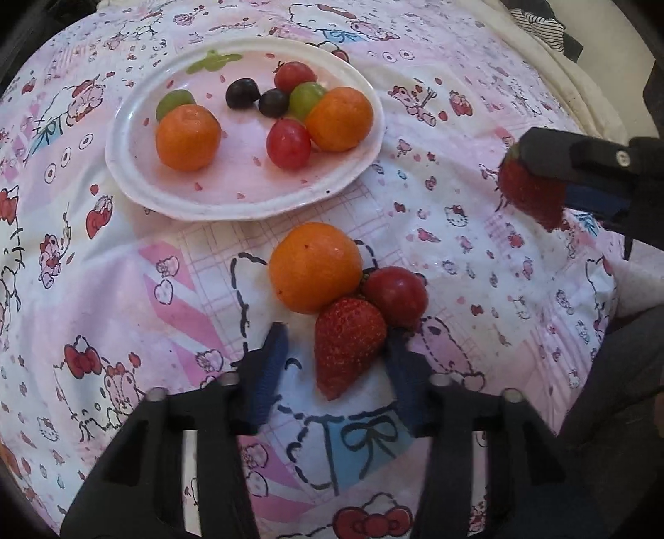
(1) is a 6 cm opening between the fingers too small for the red strawberry located at (351, 330)? Yes or no?
Solution: No
(2) The white plate located at (240, 186) doesn't move. Which direction in the frame, up or down, does the red strawberry located at (351, 330) have to travel to reach it?
Solution: Up
(3) Tell me: right or left, which way does the pink Hello Kitty cloth located at (123, 300) have to move to be centred across the width of the photo?
Solution: Right
(4) Which way must the red strawberry located at (351, 330) move to reach the white plate located at (240, 186), left or right?
Solution: Left
